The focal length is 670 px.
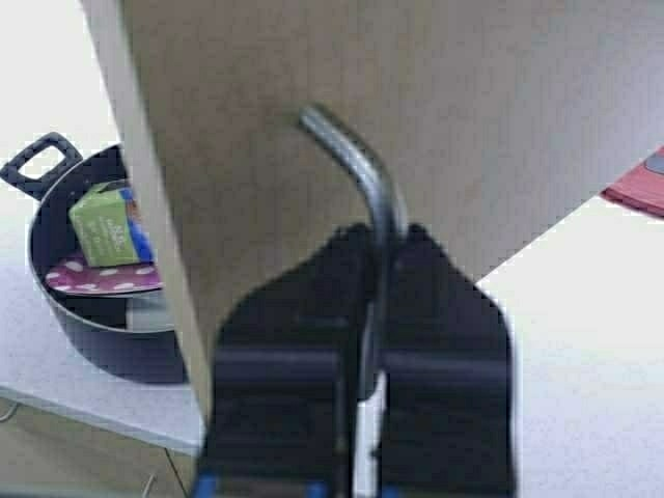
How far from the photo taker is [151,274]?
0.573 meters

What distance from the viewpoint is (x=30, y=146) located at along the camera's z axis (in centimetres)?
60.6
